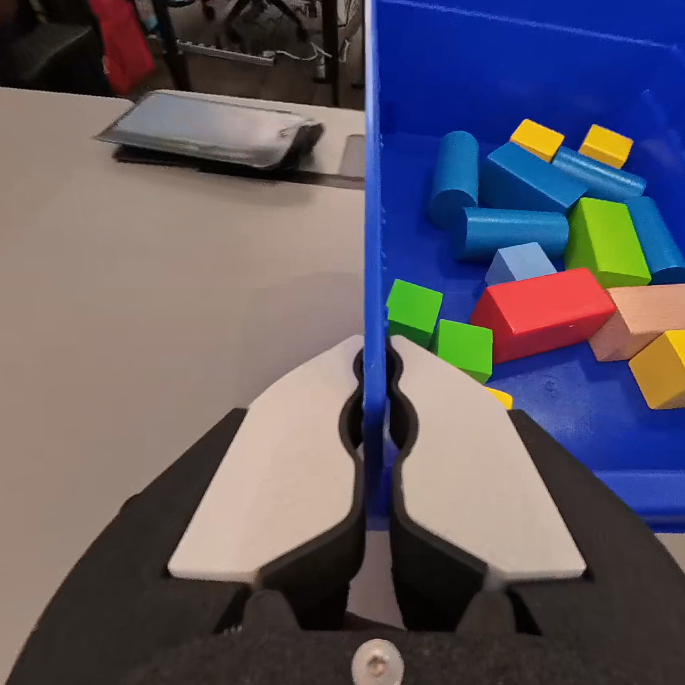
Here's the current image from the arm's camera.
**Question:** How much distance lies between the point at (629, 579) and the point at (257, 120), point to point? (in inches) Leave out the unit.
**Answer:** 21

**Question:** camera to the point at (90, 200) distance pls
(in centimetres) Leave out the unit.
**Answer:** 47

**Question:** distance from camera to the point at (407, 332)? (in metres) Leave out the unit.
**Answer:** 0.20

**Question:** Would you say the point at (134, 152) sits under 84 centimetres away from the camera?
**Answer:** Yes.

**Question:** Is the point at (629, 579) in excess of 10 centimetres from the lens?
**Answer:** No.

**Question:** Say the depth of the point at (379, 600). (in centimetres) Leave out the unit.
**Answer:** 23

